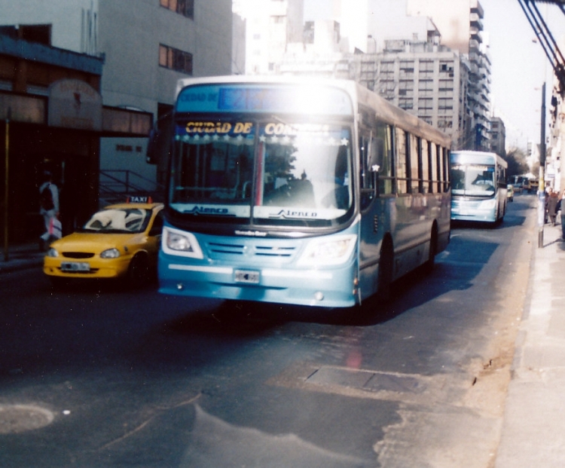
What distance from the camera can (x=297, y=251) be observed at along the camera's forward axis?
892cm

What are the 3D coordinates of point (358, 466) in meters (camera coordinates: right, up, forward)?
(0.47, -1.46, 4.88)

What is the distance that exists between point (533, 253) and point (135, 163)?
21359 mm

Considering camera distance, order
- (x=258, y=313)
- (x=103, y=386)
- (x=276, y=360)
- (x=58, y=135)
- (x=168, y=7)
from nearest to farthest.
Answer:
(x=103, y=386) < (x=276, y=360) < (x=258, y=313) < (x=58, y=135) < (x=168, y=7)

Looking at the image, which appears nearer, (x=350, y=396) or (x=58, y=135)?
(x=350, y=396)

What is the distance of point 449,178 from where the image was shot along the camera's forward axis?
1762 cm

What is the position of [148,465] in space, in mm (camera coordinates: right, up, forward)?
(-823, -1424, 4801)

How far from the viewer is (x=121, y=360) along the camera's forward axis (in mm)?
7520

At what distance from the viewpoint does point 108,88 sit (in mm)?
34062

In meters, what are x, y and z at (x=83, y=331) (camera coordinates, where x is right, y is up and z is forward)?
(-2.27, -1.12, 8.92)

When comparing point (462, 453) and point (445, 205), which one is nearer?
point (462, 453)

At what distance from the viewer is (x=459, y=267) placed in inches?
682

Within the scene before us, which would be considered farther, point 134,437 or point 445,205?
point 445,205

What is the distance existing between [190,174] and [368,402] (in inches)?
161

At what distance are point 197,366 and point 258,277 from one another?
6.09 feet

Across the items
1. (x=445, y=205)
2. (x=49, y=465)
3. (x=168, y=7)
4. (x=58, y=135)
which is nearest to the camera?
(x=49, y=465)

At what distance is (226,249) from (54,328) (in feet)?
7.28

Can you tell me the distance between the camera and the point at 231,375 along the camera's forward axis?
7.07 m

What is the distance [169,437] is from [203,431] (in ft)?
0.85

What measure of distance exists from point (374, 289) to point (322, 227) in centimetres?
163

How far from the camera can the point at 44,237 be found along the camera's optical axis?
18.1 metres

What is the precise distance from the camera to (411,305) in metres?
11.7

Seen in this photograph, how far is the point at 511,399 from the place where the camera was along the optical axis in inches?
248
